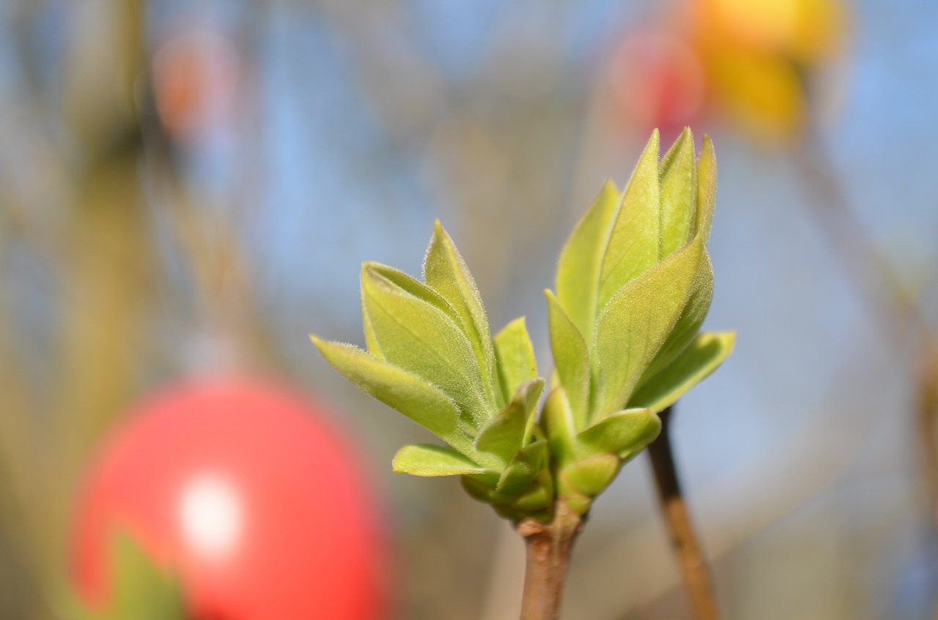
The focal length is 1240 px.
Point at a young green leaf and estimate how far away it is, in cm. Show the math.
Pixel: (640, 326)
Opposite edges: (593, 414), (695, 240)
Span in the image = sqrt((695 - 593)^2 + (414 - 240)^2) = 202 px
True span ≈ 2.6 cm
Distance from the camera = focal length * true span / span in the image = 1240 * 2.6 / 202 = 16.0 cm
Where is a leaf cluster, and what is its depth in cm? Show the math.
Pixel: (590, 347)
Opposite edges: (395, 459), (710, 223)
Span in the image = sqrt((710 - 395)^2 + (459 - 223)^2) = 394 px
True span ≈ 5.1 cm
Distance from the camera = focal length * true span / span in the image = 1240 * 5.1 / 394 = 16.1 cm
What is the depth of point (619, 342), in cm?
16.1
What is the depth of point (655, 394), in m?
0.167
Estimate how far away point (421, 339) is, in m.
0.160
